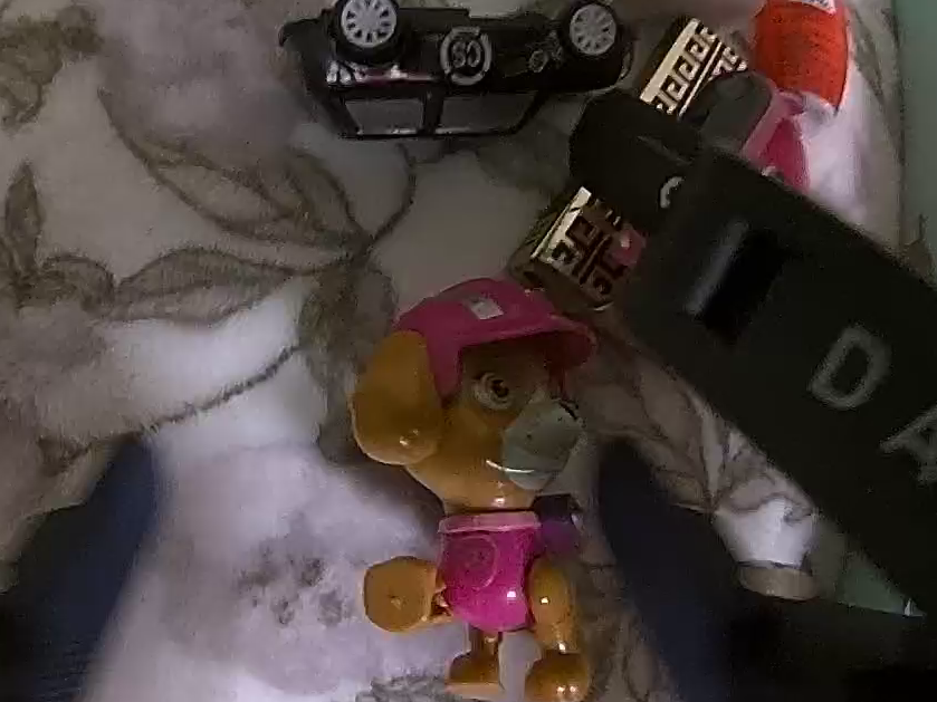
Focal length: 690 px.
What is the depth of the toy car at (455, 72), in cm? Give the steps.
Real size ≈ 2.4 cm
Edges: (455, 8), (455, 135)
Apparent size = 135 - 8 = 127 px
Distance = focal length · real size / apparent size = 690 · 2.4 / 127 = 13.0 cm
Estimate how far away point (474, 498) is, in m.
0.11
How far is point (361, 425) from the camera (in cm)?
10.8
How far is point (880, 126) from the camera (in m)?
0.17
